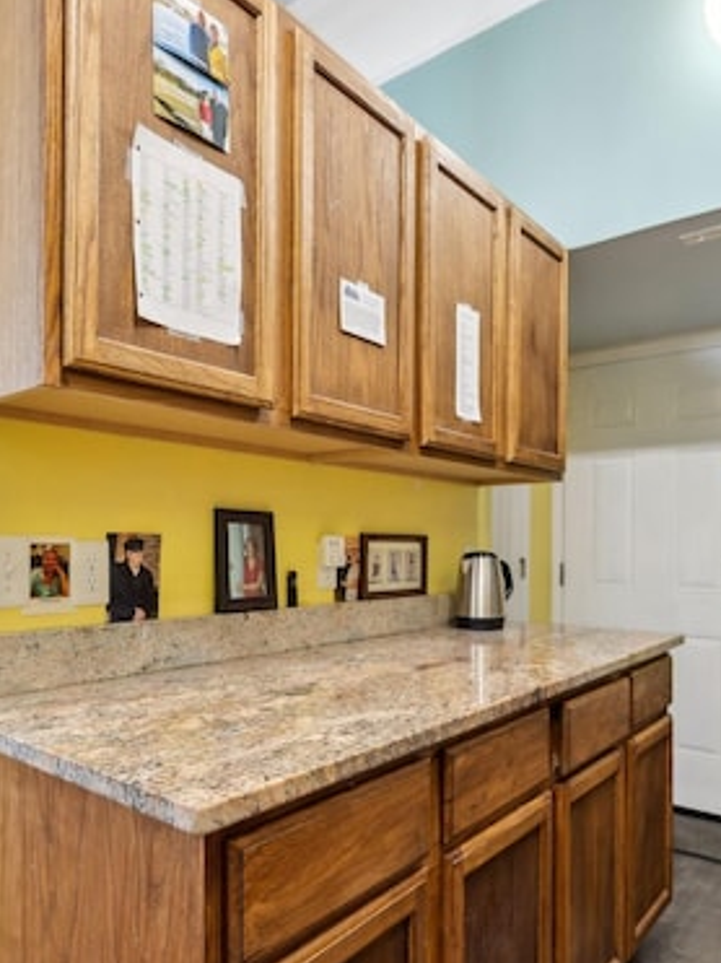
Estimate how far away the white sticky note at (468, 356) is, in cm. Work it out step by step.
Opposite edges: (467, 304), (468, 422)
Real size: about 29.7 cm
Apparent size = sqrt((468 - 467)^2 + (422 - 304)^2) = 118 px
Focal length: about 730 px
Depth = focal length * real size / apparent size = 730 * 29.7 / 118 = 183.7 cm
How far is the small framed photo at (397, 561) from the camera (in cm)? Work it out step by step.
Opposite edges: (358, 565), (427, 565)
Real size: about 20.9 cm
Apparent size = 427 - 358 = 69 px
Depth = focal length * real size / apparent size = 730 * 20.9 / 69 = 221.1 cm
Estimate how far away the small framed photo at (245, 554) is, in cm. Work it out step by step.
Opposite edges: (245, 509), (245, 612)
Real size: about 23.9 cm
Apparent size = 612 - 509 = 103 px
Depth = focal length * real size / apparent size = 730 * 23.9 / 103 = 169.4 cm
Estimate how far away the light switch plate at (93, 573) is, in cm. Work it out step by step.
Opposite edges: (91, 540), (91, 605)
Real size: about 12.4 cm
Apparent size = 605 - 540 = 65 px
Depth = focal length * real size / apparent size = 730 * 12.4 / 65 = 139.3 cm
